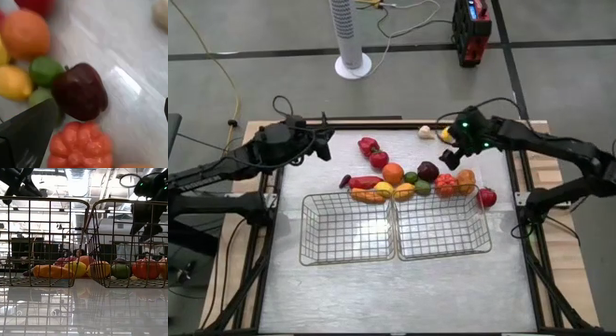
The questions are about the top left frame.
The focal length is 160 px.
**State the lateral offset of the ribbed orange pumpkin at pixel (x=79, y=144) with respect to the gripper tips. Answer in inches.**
1.2 in left

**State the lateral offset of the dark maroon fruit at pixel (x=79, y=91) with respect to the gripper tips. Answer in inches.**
1.2 in left

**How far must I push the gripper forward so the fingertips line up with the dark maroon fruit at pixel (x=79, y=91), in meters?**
0.085 m

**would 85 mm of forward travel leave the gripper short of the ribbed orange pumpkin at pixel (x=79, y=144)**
no

